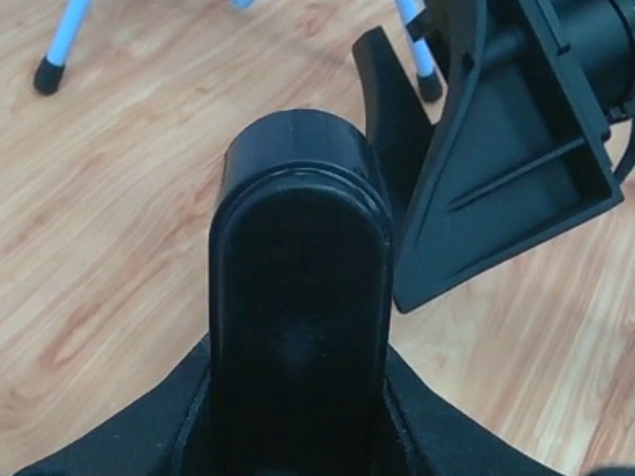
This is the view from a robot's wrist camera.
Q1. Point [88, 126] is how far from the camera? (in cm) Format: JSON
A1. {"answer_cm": 53.0}

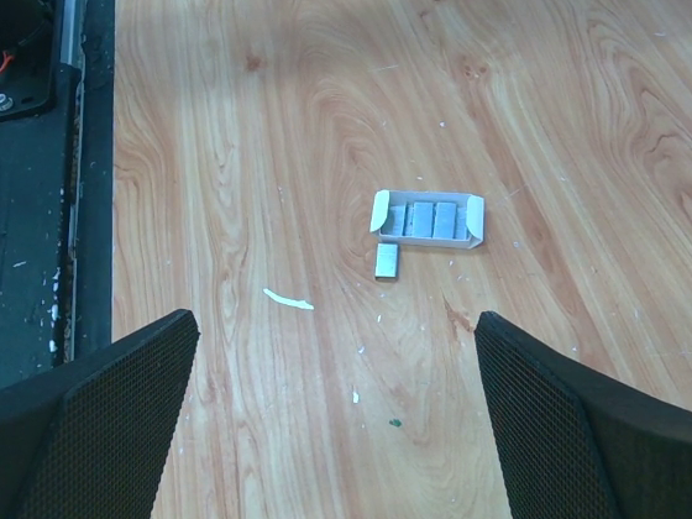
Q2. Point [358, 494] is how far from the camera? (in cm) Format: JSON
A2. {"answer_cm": 26.4}

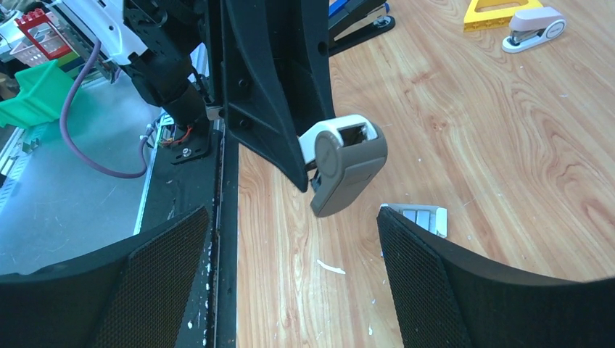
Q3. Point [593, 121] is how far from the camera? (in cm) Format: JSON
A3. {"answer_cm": 32.4}

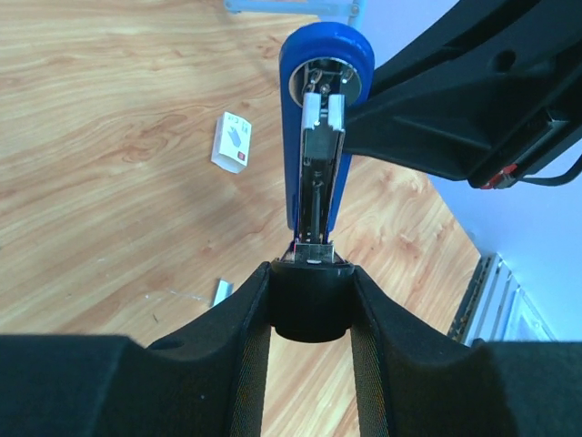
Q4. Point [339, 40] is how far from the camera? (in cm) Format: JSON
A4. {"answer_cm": 13.7}

